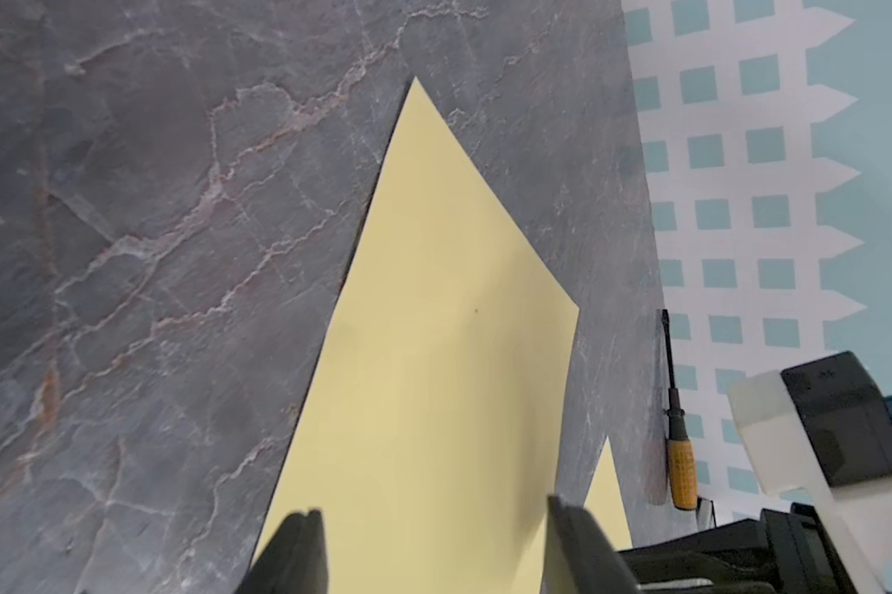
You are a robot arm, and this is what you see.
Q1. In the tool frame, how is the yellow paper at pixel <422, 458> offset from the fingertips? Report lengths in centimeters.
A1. left by 0.2cm, then down by 7.6cm, then forward by 8.7cm

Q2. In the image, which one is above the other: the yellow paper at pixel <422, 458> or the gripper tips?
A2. the yellow paper at pixel <422, 458>

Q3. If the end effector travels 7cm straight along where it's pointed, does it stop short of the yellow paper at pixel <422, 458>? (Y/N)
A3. Y

